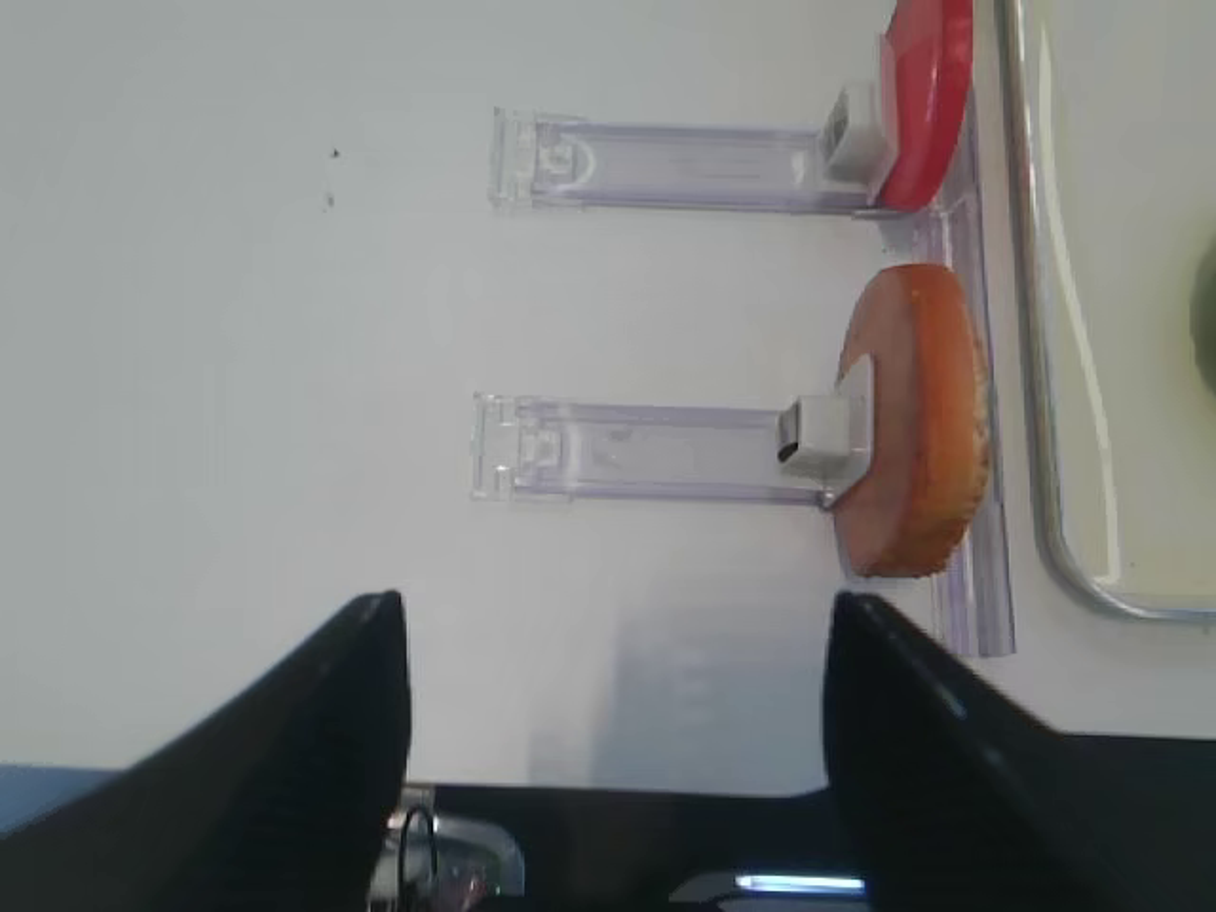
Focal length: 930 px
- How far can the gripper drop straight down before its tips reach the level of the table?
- About 20.1 centimeters.
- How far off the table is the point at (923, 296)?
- About 8.9 centimeters.
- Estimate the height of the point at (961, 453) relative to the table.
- About 9.5 centimeters.
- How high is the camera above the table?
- About 32.5 centimeters.
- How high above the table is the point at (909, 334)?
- About 8.7 centimeters.
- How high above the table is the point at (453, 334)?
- About 0.0 centimeters.
